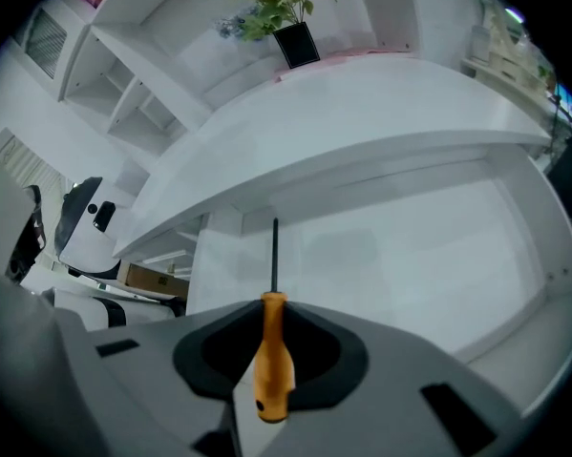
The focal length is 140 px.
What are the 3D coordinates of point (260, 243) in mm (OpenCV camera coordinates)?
(-44, 26, 241)

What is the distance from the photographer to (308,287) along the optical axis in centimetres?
18.1

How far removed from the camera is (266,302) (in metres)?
0.103

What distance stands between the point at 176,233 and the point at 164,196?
0.076 meters

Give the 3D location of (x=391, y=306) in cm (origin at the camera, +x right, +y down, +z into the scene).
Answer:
(12.4, 8.9, 13.4)

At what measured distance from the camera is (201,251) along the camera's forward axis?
0.562ft

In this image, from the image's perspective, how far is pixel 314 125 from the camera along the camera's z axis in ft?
0.376

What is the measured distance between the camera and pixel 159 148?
1.523ft

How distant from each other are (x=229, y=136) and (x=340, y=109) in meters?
0.154

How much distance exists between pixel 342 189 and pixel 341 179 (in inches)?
0.64

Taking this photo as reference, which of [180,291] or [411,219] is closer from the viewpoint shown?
[411,219]

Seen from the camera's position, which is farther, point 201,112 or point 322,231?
point 201,112

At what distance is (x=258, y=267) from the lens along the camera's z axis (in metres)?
0.222

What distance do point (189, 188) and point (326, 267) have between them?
20.2 cm

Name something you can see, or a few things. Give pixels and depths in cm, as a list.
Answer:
- screwdriver (271, 357): 9.3 cm
- open drawer (408, 257): 15.0 cm

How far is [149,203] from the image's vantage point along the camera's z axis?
226mm

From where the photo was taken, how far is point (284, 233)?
232 mm

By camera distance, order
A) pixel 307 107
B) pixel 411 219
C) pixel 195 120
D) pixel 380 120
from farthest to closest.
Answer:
pixel 195 120
pixel 411 219
pixel 307 107
pixel 380 120
